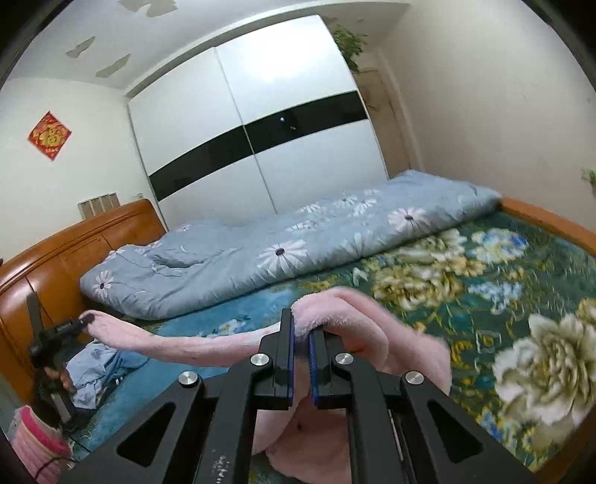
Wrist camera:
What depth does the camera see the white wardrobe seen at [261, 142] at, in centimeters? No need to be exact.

172cm

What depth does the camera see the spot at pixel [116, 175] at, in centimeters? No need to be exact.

139cm

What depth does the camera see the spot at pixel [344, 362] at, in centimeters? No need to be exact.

8cm

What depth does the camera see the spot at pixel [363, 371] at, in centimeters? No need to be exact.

7cm

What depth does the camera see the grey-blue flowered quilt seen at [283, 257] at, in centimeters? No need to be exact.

75cm

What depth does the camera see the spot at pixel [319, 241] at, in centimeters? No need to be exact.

76cm

